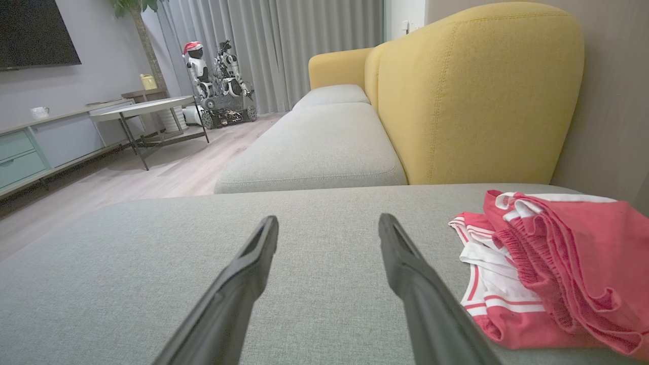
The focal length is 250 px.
Between the point at (604, 219) and the point at (258, 66), the lens is nearest to the point at (604, 219).
With the point at (559, 214) set to zero depth, the point at (152, 94) sits at 2.48 meters.
Relative to the camera, the point at (352, 100) sits at a depth of 1.73 meters.
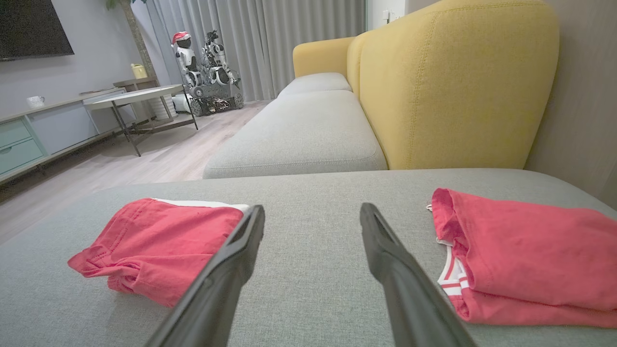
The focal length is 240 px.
Between the point at (526, 71) and the point at (73, 276), the lens is nearest to the point at (73, 276).
With the point at (287, 206) set to zero depth, the point at (155, 174) sits at 1.19 meters.
Relative to the camera, the point at (530, 15) sits at a depth of 0.41 meters.
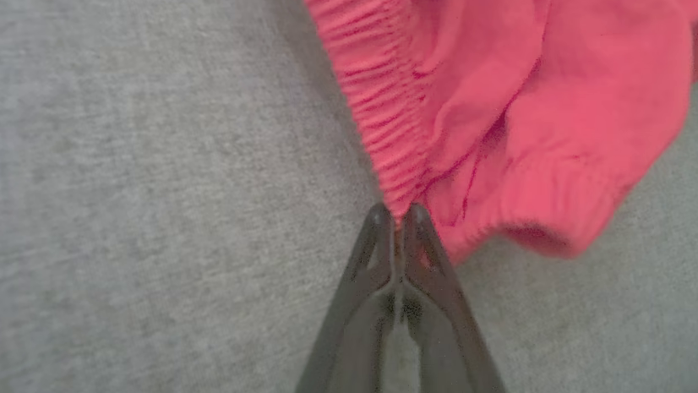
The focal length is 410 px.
Between the point at (644, 338) and the point at (643, 12), the lens is nearest to the point at (643, 12).
Relative to the camera, the point at (148, 271) sits at a depth of 0.09 meters.
